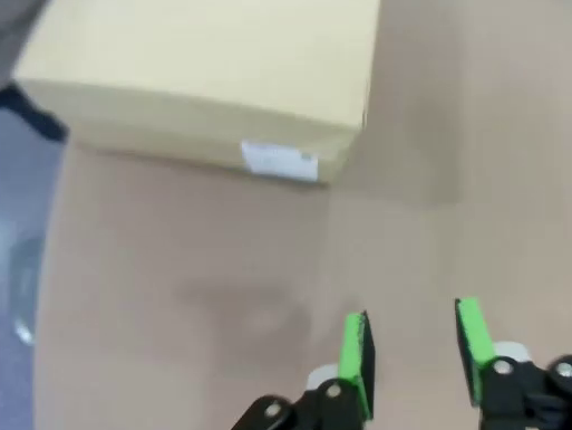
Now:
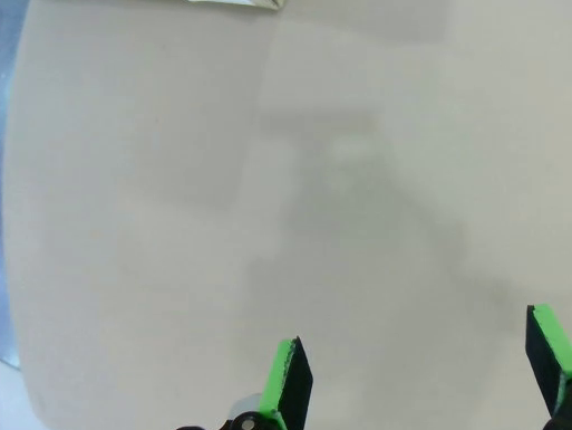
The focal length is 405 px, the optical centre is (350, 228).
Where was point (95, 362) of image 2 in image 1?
out of view
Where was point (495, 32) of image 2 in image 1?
[496, 189]
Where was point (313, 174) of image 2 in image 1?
[372, 325]
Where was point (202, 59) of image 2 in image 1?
[264, 228]
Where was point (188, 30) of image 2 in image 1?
[249, 200]
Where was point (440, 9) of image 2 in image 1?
[455, 176]
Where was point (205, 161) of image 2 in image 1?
[274, 321]
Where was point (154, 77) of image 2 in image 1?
[217, 243]
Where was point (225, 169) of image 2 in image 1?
[293, 327]
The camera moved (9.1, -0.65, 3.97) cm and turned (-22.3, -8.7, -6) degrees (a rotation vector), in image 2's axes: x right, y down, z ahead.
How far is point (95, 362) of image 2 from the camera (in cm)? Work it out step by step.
Same point in image 1: out of view, so can't triangulate
Depth by eye ≈ 31.2 cm
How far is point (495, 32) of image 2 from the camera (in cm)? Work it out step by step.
Same point in image 1: (496, 189)
Lens distortion: too large to triangulate
Depth by eye ≈ 26.0 cm
